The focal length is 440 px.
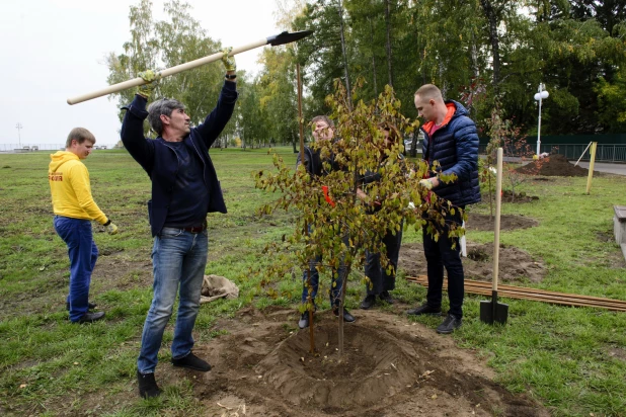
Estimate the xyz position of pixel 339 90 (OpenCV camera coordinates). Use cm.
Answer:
(18, -81, 304)

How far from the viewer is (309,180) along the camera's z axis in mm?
3209

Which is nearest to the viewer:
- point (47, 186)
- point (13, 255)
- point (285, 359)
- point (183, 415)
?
point (183, 415)

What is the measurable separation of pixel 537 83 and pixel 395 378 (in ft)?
84.0

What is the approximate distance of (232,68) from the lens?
11.1 feet

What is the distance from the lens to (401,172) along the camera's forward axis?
3236 mm

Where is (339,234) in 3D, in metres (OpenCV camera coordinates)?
(0.20, 0.19, 3.24)

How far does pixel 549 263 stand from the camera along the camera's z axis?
6.34 metres

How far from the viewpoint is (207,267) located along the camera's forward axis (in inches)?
252

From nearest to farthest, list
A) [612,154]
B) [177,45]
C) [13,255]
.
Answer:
[13,255]
[612,154]
[177,45]

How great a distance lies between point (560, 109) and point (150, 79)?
37227 millimetres

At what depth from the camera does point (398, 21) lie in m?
25.6

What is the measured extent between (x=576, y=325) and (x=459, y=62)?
20.8 meters

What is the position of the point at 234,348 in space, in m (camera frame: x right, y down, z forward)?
(-0.70, 1.25, 3.96)

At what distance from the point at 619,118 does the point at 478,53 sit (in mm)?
14924

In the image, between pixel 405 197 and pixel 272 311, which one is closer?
pixel 405 197

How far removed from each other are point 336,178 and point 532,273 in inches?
159

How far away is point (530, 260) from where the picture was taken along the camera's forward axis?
6.48 meters

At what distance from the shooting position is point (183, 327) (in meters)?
3.57

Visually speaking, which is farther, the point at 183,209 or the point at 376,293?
the point at 376,293

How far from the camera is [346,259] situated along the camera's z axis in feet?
10.2

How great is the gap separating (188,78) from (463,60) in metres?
27.3

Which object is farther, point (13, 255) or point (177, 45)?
point (177, 45)
